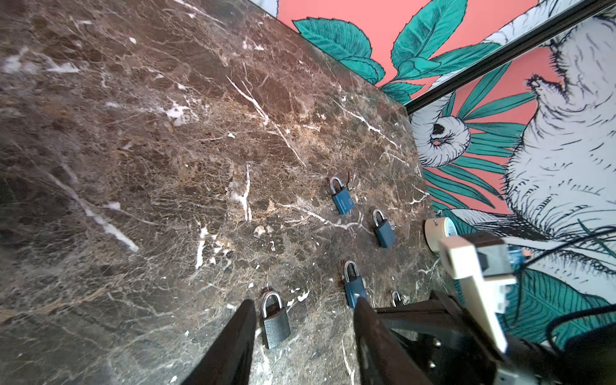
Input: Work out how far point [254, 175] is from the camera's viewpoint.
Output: 29.1 cm
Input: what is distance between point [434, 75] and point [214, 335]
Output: 84.0 cm
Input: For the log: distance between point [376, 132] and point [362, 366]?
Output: 54.0 cm
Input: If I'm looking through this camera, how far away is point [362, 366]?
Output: 8.7 cm
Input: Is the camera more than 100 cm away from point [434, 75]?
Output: Nope
